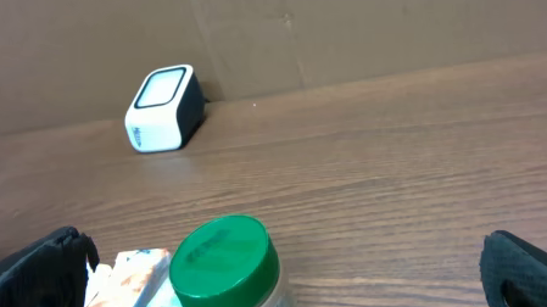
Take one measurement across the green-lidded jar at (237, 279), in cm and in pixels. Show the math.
Real span ≈ 6.2 cm
Endpoints: (180, 302), (280, 262)
Span in pixels = √((280 - 180)² + (302 - 262)²) = 108 px
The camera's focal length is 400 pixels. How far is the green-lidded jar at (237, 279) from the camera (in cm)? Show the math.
Distance = focal length × real span / span in pixels = 400 × 6.2 / 108 = 23.0 cm
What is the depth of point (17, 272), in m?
0.071
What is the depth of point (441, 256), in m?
0.302
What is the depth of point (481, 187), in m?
0.357
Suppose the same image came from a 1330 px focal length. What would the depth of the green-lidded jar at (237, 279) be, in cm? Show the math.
Distance = focal length × real span / span in pixels = 1330 × 6.2 / 108 = 76.4 cm
